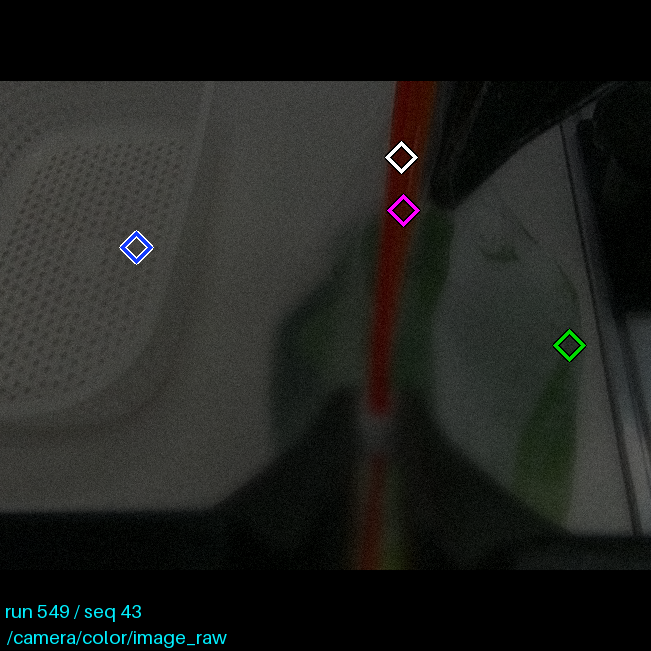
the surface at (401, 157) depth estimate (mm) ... 137
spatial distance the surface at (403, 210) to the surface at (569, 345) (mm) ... 79
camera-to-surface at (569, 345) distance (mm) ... 184
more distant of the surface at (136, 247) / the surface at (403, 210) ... surface at (136, 247)
